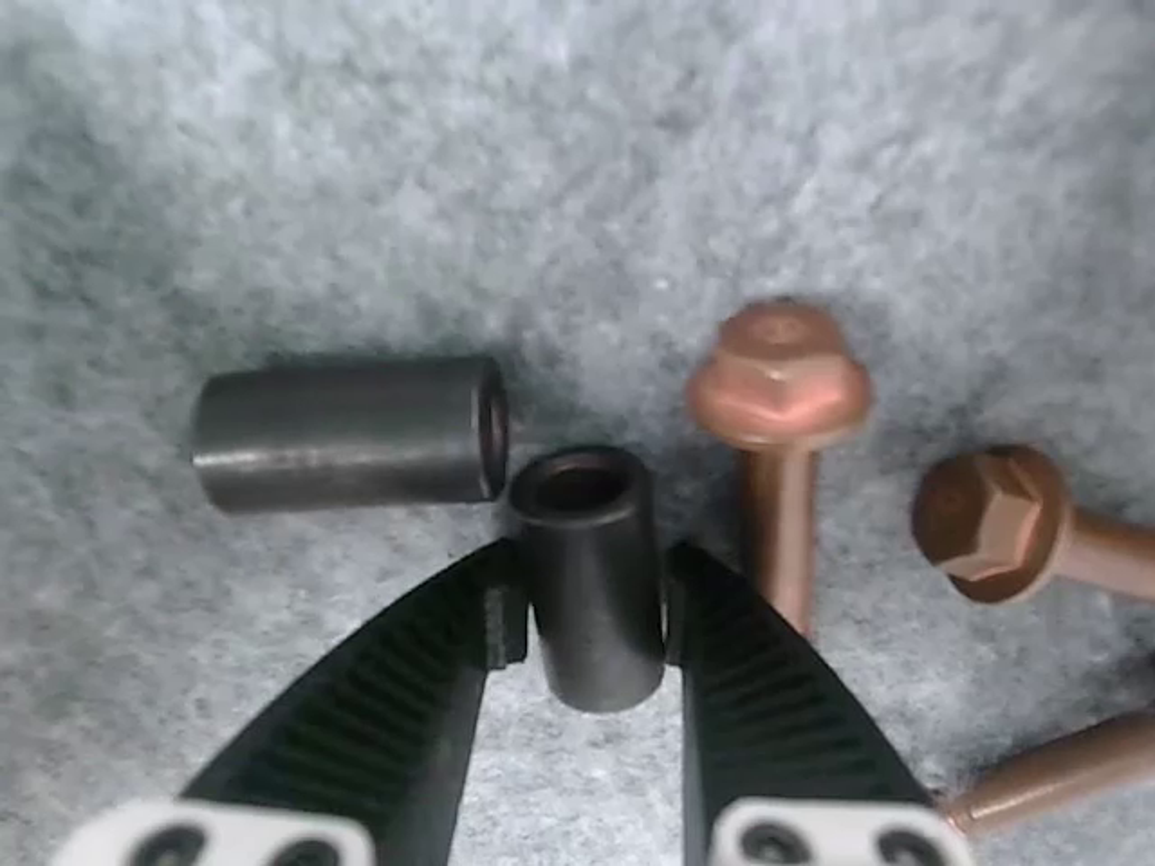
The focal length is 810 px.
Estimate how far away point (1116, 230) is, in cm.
9.3
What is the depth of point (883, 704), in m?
0.135
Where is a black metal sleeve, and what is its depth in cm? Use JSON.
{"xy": [587, 543], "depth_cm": 9.4}
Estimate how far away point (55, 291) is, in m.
0.101
